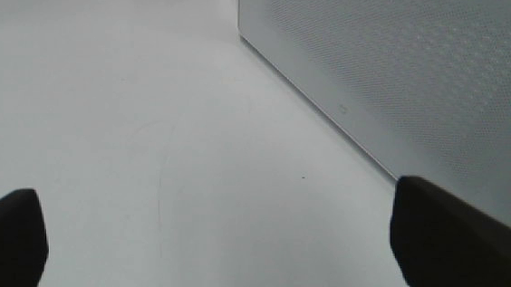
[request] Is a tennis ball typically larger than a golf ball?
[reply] Yes, a tennis ball is typically larger than a golf ball.
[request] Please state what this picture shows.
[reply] The picture shows a pale, mostly bare surface with part of a grey object with a finely textured face at the upper right and two dark gripper fingers at the lower edges.
[request] From this vantage point, how far off is the point @ (384, 33), in inches?
[reply] ~13.5 in
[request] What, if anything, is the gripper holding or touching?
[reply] Nothing that can be seen.
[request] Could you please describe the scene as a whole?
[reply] A smooth, pale grey surface with a few faint marks and a small dark speck fills most of the view. A grey object with a finely patterned face and a plain border extends in from the upper right. Two dark, rounded gripper fingers are visible at the lower left and lower right.
[request] Operator question: how far should I jog the arm left/right and up/down to center on the point @ (384, 33), in inches?
[reply] 5.1 in to the right; 0.5 in up
